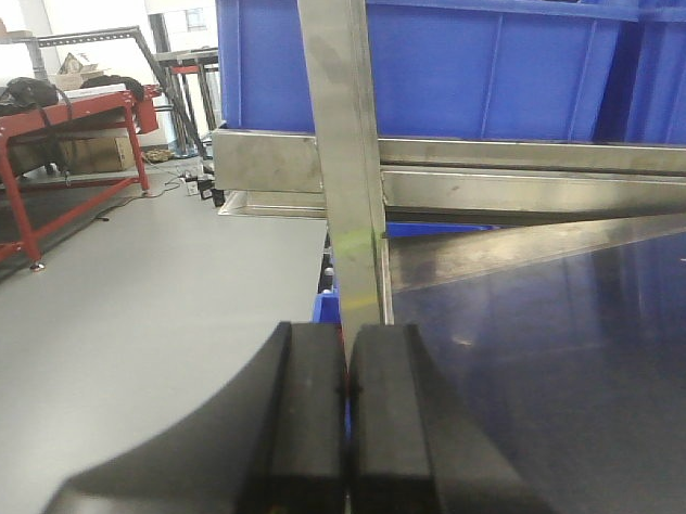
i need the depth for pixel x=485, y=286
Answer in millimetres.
462 mm.
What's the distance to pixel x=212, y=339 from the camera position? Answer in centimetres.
235.2 cm.
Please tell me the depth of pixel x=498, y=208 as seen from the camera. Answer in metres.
0.590 m.
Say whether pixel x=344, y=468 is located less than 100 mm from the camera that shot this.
Yes.
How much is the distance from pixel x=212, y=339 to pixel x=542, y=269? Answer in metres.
2.043 m.
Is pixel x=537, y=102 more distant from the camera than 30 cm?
Yes.
